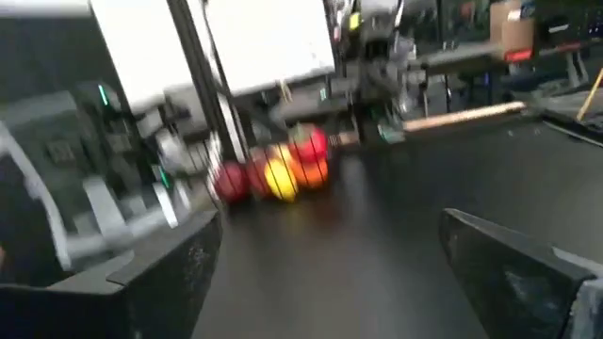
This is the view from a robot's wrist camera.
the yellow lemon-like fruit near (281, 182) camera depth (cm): 55.8
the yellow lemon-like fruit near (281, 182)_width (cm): 4.9
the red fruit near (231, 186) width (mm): 67
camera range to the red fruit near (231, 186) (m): 0.594
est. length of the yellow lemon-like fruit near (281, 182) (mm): 82
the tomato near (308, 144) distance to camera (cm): 53.0
